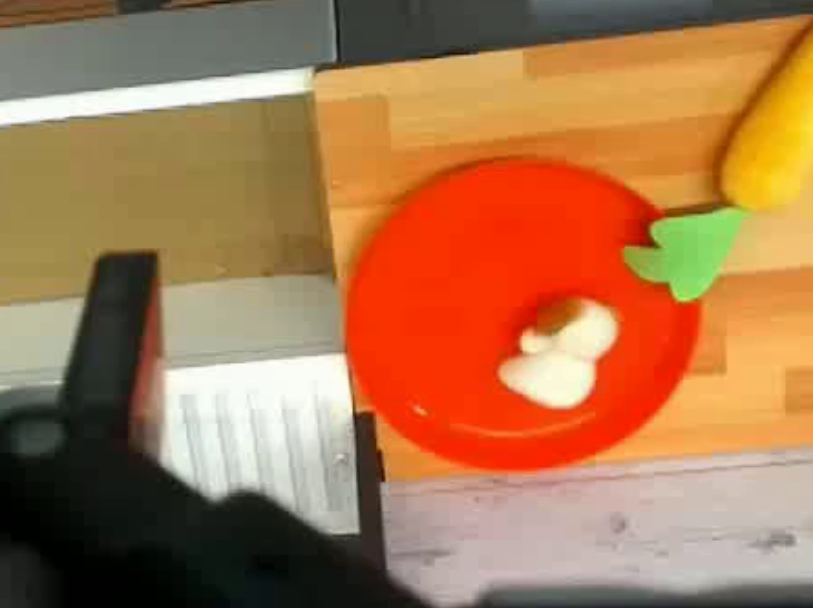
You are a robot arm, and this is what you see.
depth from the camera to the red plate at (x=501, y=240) That's 70.2 cm.
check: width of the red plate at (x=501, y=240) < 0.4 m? yes
